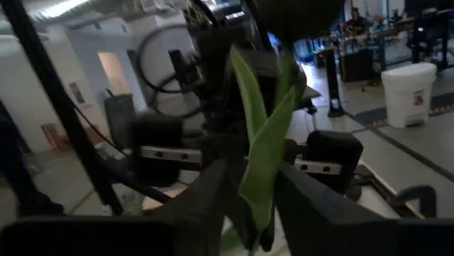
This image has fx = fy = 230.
left/right distance from the fingertips to the folded green leaves at column 262, row 177

Right: 0.004 meters

